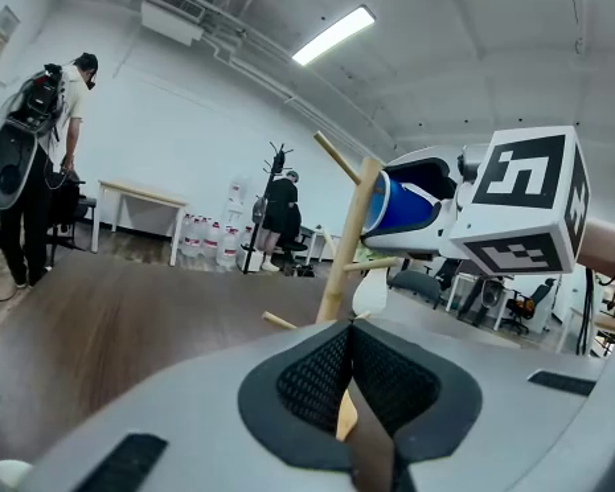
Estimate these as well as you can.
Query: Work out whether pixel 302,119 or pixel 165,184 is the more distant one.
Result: pixel 302,119
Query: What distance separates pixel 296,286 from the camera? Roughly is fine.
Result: 28 inches
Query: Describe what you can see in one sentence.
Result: A wooden rack with pegs stands on a table beside another gripper holding a cup, with two people, a coat stand and large water bottles in the room behind.
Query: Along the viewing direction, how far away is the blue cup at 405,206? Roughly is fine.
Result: 8 inches
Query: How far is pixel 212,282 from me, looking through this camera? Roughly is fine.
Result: 22 inches
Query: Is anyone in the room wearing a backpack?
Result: Yes, the person on the left is wearing one.
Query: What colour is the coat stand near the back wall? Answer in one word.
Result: Black
